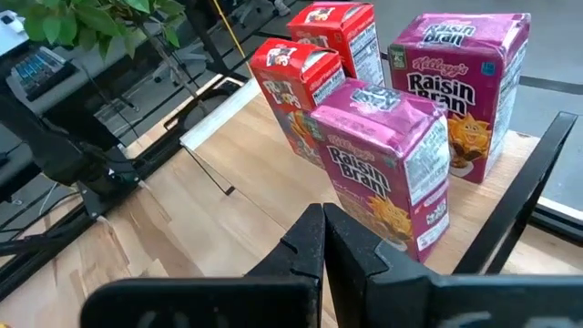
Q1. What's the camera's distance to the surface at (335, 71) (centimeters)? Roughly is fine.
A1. ~23 centimeters

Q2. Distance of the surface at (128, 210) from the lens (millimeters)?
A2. ~622 millimeters

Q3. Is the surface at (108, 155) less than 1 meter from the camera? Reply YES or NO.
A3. YES

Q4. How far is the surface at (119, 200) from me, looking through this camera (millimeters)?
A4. ~638 millimeters

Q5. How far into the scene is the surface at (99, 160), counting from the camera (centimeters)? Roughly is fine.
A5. ~60 centimeters

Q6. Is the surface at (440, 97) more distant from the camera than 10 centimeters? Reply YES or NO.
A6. YES

